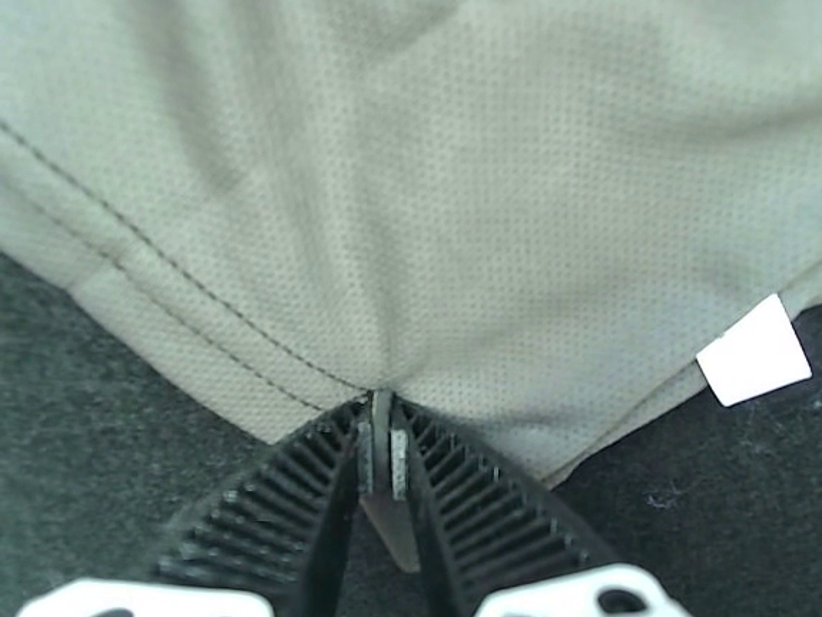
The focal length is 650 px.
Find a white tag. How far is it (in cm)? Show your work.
Location: (756, 352)
Edges: (704, 375), (796, 334)
Span in the image = sqrt((796 - 704)^2 + (375 - 334)^2) = 101 px
Real span ≈ 1.8 cm
Depth = focal length * real span / span in the image = 650 * 1.8 / 101 = 11.6 cm
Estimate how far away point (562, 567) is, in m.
0.080
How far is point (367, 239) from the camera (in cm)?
11.6
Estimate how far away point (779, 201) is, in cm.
11.1
